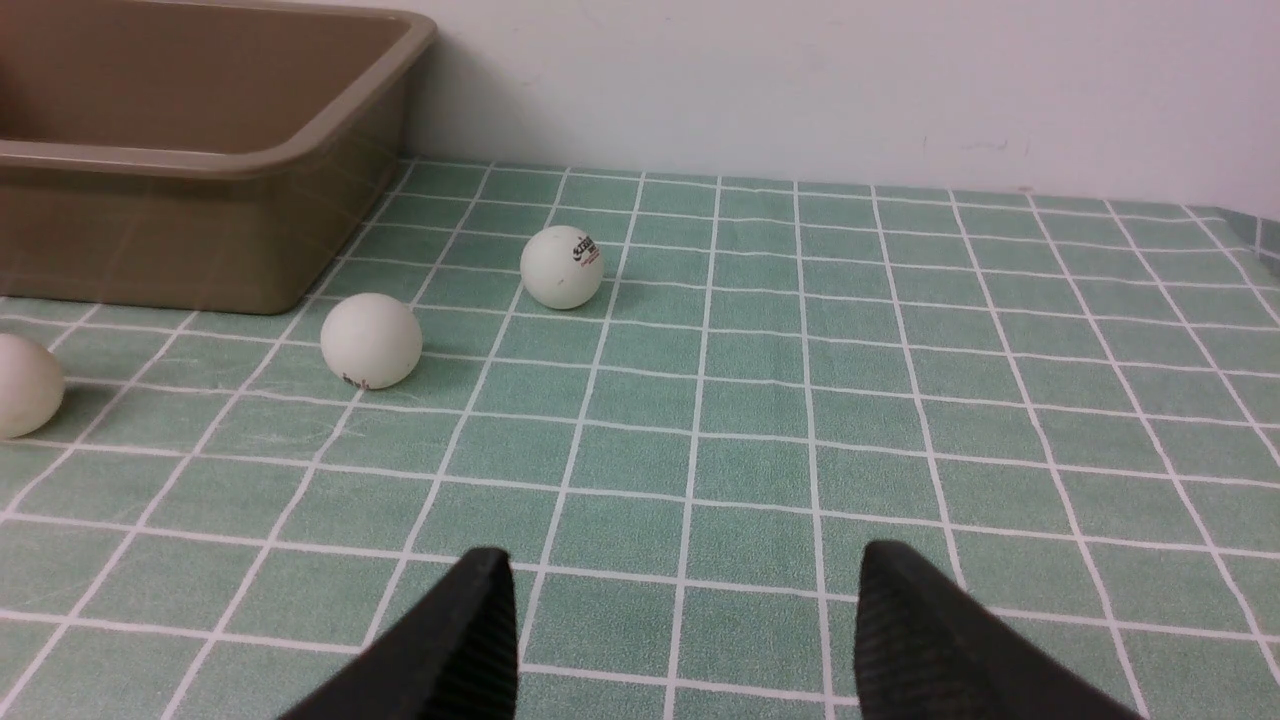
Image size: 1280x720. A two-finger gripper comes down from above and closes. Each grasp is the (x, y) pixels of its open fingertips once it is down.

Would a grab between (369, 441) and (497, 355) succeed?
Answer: No

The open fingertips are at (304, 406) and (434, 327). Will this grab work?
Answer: Yes

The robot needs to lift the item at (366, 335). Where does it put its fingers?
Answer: [[296, 371], [452, 359]]

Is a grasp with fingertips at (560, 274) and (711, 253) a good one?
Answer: No

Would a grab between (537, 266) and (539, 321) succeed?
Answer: Yes

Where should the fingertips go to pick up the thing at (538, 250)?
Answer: [[499, 285], [624, 298]]

